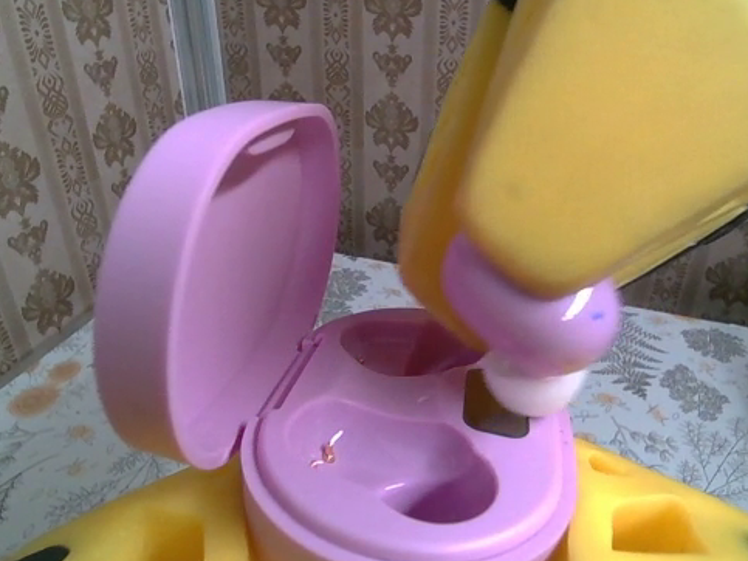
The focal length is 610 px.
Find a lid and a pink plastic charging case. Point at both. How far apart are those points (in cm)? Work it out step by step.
Lid: at (175, 388), depth ≈ 6.6 cm
Pink plastic charging case: at (395, 515), depth ≈ 6.7 cm
Gap across the image ≈ 2.8 cm
Depth gap = 6.7 - 6.6 = 0.1 cm
Distance = √(gap across the image² + depth gap²) = √(2.8² + 0.1²) = 2.8 cm
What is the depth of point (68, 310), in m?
0.659
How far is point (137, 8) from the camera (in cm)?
67.8
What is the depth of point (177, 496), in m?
0.078
